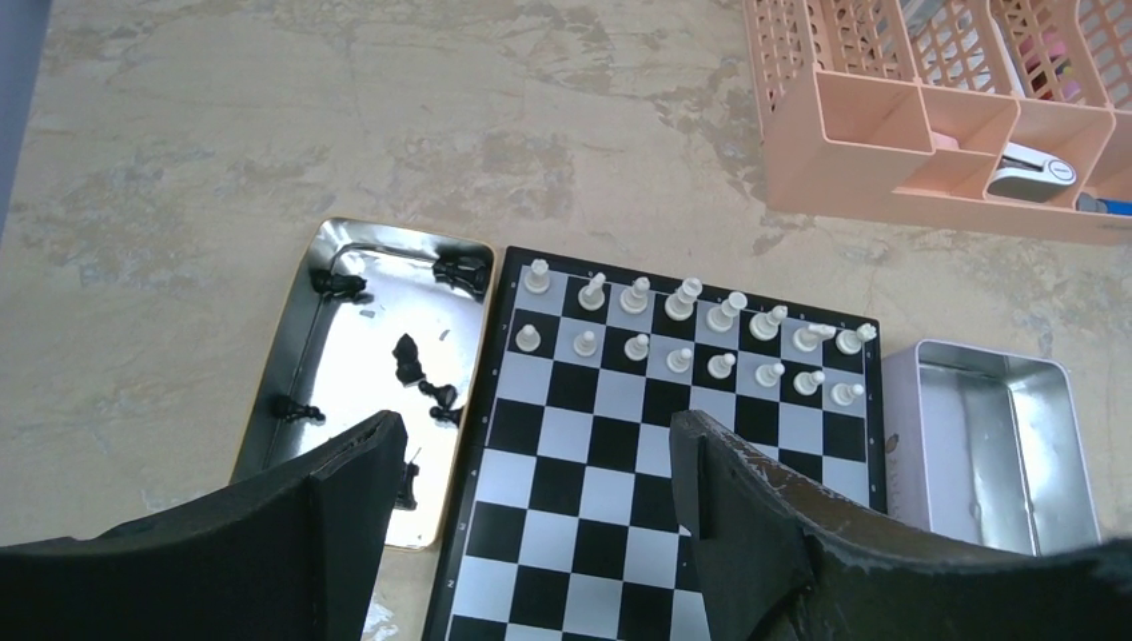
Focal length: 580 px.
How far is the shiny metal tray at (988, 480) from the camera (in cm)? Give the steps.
True size ≈ 13.0 cm
Edges: (886, 452), (1078, 443)
Size in the image = √((1078 − 886)² + (452 − 443)²) = 192 px
Distance = focal length × true size ÷ size in the image = 580 × 13.0 ÷ 192 = 39.3 cm
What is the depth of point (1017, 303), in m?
0.47
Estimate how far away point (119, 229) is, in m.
0.39
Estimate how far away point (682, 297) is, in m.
0.38
